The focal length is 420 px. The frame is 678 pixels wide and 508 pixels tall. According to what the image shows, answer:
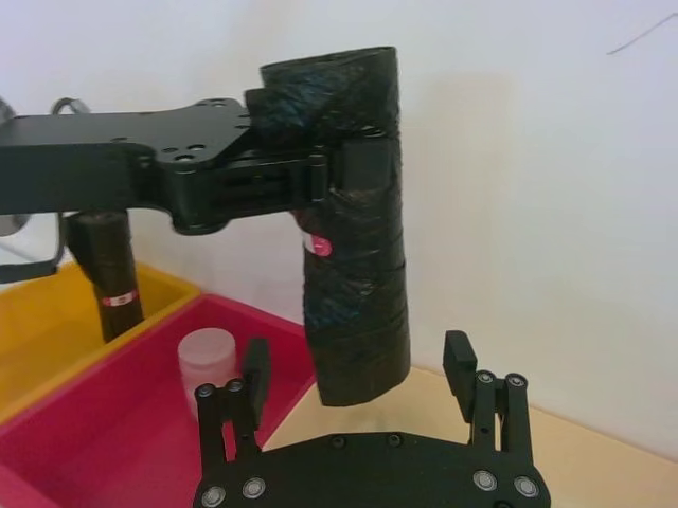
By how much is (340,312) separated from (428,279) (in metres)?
0.178

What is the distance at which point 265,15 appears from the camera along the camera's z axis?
32.1cm

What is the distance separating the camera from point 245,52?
1.122 ft

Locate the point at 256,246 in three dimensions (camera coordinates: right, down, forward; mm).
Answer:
(-85, -8, 422)

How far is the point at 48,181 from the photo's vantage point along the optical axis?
141 millimetres

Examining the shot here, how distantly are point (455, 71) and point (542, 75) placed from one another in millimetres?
55

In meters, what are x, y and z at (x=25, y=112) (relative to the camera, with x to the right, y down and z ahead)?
(-0.383, -0.173, 0.502)

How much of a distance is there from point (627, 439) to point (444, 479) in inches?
12.38

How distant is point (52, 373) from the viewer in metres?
0.430

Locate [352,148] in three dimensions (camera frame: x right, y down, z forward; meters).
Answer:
(0.004, -0.038, 0.150)

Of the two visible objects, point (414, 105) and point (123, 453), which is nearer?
point (414, 105)

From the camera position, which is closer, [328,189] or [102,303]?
[328,189]

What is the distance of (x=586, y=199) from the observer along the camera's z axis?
27.5 cm

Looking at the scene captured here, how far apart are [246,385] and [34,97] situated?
1.719ft

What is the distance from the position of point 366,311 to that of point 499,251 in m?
0.170

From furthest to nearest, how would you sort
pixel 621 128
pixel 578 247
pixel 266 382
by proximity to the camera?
1. pixel 578 247
2. pixel 621 128
3. pixel 266 382

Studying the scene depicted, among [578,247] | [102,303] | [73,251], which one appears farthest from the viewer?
[102,303]

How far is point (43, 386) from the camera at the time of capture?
326mm

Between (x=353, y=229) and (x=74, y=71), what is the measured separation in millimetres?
436

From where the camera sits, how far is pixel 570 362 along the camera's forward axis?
0.321m

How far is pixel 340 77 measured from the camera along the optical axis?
0.141 m

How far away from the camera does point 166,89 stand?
0.394 meters

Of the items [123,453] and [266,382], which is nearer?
[266,382]
